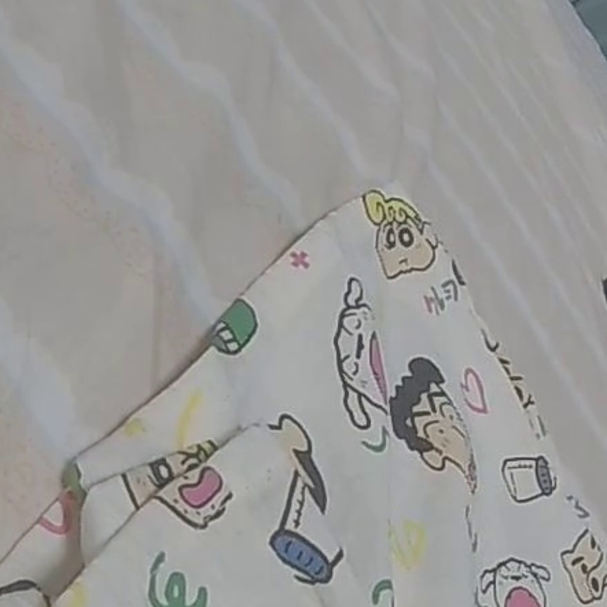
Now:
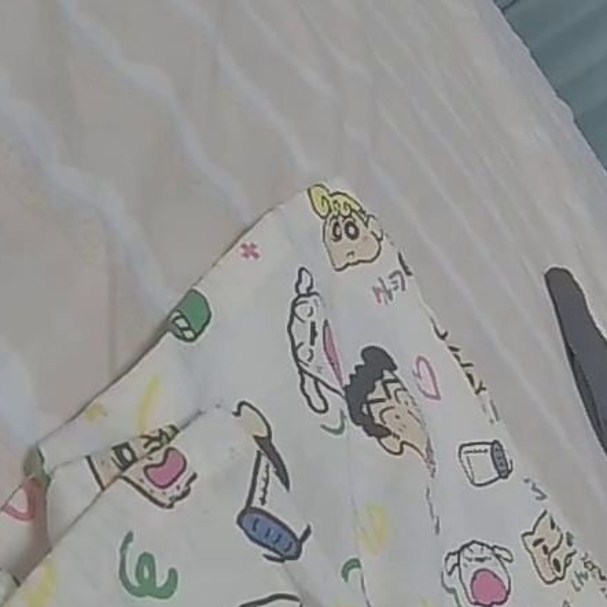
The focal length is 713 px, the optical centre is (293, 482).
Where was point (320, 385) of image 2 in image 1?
[364, 399]
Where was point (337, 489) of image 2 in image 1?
[374, 507]
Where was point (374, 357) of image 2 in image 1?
[421, 369]
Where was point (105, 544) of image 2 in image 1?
[135, 565]
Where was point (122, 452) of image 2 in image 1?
[159, 469]
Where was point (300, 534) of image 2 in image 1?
[331, 559]
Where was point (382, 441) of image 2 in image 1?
[424, 455]
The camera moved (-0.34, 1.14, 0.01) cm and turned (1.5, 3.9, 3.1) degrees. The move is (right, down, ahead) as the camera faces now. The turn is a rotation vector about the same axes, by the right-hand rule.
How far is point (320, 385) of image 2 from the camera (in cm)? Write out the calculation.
In image 1: (364, 399)
Lens distortion: small
Corrected for the turn = (364, 399) rotated by (-1.5, -3.9, -3.1) degrees = (311, 416)
Disparity in y = 416 - 385 = 31 px
Pixels from centre = 416 - 482 = -66 px
Depth = (focal length * move down - pixels from centre * move ahead) / disparity = (713 * 1.14 - (-66) * 0.01) / 31 = (812.82 - (-0.66)) / 31 = 813.48 / 31 = 26.2 cm
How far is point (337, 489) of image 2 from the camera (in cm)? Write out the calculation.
In image 1: (374, 507)
Lens distortion: small
Corrected for the turn = (374, 507) rotated by (-1.5, -3.9, -3.1) degrees = (327, 522)
Disparity in y = 522 - 489 = 33 px
Pixels from centre = 522 - 482 = 40 px
Depth = (focal length * move down - pixels from centre * move ahead) / disparity = (713 * 1.14 - 40 * 0.01) / 33 = (812.82 - 0.4) / 33 = 812.42 / 33 = 24.6 cm
